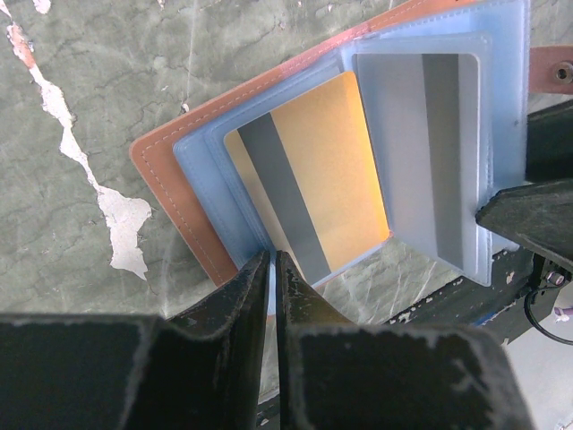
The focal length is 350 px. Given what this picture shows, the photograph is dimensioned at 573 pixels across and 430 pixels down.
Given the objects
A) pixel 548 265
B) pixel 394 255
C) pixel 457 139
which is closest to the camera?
pixel 457 139

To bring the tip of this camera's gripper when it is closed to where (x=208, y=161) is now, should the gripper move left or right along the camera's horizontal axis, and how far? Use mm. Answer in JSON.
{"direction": "left", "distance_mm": 27}

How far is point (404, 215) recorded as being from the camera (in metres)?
0.158

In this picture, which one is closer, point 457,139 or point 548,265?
point 457,139

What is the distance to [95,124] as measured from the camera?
10.8cm

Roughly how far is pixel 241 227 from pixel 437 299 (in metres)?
0.170

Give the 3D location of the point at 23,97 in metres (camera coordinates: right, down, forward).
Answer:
(-0.074, -0.034, 0.098)

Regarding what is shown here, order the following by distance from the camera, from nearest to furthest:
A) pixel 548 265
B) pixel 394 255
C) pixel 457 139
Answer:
pixel 457 139 → pixel 394 255 → pixel 548 265

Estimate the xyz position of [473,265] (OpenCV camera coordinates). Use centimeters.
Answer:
(7.4, 1.9, 13.7)

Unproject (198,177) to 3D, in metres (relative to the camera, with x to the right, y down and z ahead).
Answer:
(-0.030, -0.013, 0.119)

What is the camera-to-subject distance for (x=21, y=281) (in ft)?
0.381

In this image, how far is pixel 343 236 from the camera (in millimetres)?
159

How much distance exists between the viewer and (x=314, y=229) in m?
0.151

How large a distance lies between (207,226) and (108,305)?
4.9 cm

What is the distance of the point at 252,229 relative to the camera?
13.8 centimetres

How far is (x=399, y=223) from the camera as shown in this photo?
0.164 m

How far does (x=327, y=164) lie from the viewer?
0.138 m

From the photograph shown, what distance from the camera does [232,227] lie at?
0.439 ft

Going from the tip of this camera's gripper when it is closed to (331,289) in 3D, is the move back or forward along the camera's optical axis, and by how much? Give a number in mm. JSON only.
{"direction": "forward", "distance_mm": 39}

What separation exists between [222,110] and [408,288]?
0.163 meters

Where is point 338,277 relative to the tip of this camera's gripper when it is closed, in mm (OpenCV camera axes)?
(27, 13, 38)

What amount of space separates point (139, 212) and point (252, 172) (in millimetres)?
43

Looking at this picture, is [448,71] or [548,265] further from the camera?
[548,265]

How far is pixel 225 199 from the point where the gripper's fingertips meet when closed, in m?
0.041

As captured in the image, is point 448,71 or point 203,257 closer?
point 448,71

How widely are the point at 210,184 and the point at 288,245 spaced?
0.045 meters
